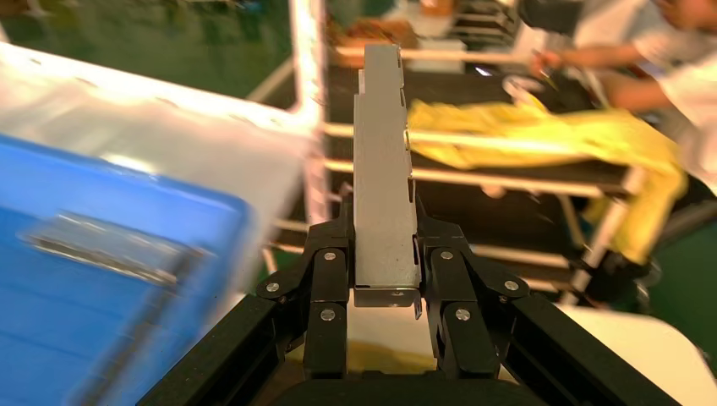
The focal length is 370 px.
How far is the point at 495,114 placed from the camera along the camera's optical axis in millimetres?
1239

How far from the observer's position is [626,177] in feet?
3.40

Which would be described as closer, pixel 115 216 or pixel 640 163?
pixel 115 216

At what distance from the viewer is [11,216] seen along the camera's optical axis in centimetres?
31.9

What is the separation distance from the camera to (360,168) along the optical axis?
15.8cm

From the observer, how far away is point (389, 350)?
53.8 centimetres

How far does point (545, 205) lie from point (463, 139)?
2.068 feet

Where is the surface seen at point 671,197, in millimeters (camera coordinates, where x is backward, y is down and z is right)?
(-1001, -28, 858)

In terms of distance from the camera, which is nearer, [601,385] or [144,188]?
[601,385]

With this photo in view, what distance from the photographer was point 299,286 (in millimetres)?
109

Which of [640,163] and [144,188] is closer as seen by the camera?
[144,188]

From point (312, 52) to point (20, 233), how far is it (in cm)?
35.6

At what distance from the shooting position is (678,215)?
1285 mm

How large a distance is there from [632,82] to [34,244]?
5.104 ft

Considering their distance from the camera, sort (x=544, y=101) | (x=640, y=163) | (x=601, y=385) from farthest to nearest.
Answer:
(x=544, y=101)
(x=640, y=163)
(x=601, y=385)

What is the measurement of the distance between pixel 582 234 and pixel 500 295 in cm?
131.8

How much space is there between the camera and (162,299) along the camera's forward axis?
0.27 m

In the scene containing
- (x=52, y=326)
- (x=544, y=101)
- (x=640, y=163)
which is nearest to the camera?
(x=52, y=326)

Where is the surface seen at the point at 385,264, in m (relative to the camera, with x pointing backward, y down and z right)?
(-0.135, 0.021, 0.010)

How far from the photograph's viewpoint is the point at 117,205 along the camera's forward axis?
0.30 meters

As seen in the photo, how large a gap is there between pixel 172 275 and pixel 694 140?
1.66 metres

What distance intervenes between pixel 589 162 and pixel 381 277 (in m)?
1.17

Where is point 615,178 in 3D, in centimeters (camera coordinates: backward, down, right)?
(-104.1, -8.4, 72.9)
